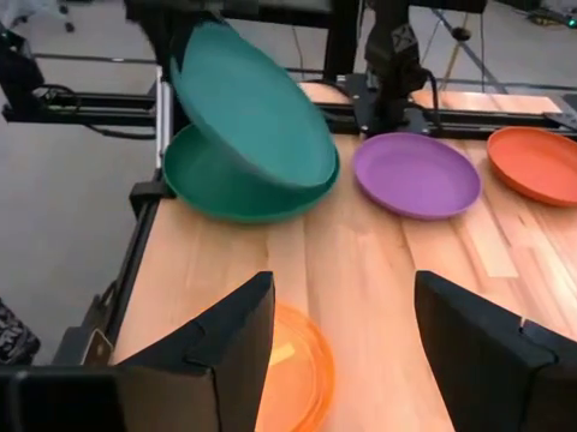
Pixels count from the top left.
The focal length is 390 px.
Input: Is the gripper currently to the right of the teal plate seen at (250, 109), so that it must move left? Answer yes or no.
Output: yes
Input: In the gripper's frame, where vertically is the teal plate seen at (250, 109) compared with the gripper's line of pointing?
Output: 0.3 in up
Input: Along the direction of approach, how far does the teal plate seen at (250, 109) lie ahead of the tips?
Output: roughly 17.2 in
